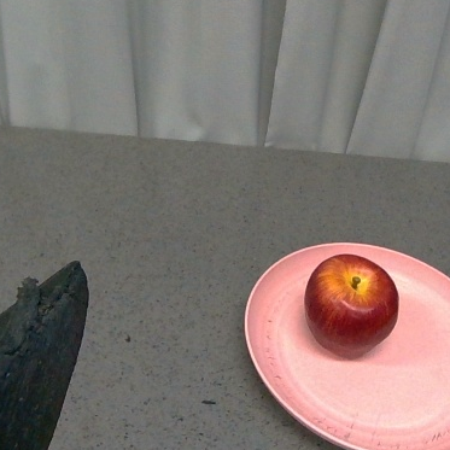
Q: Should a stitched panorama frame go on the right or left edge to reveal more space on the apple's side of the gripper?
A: right
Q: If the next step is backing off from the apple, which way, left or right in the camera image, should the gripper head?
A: left
